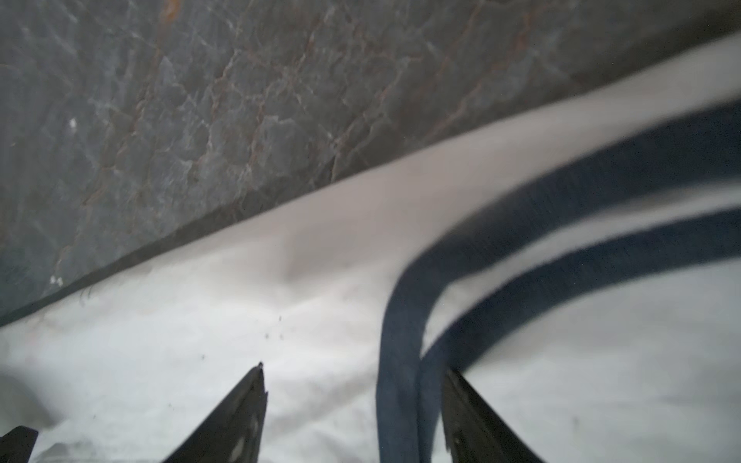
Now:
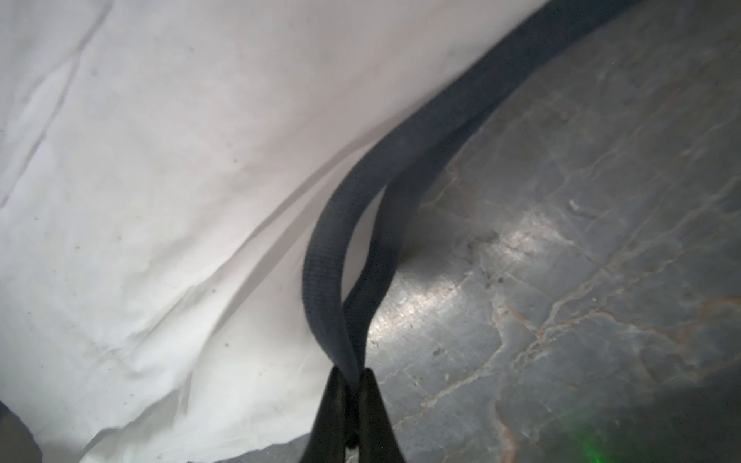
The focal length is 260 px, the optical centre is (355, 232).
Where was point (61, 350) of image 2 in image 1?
out of view
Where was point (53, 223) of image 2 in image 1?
out of view
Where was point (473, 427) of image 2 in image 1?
out of view
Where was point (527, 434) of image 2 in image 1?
out of view
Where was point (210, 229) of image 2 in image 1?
out of view
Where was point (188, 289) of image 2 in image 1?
out of view
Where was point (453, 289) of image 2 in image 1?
out of view
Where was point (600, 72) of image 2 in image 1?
out of view
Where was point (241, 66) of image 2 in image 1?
out of view
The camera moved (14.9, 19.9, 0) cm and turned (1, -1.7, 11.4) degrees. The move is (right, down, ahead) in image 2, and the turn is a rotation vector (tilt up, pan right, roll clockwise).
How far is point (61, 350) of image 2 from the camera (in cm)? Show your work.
Match in image 1: out of view, so can't triangulate
Depth by eye ~ 23.0 cm
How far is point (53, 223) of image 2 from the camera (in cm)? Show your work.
Match in image 1: out of view, so can't triangulate
Depth by eye ~ 18.3 cm
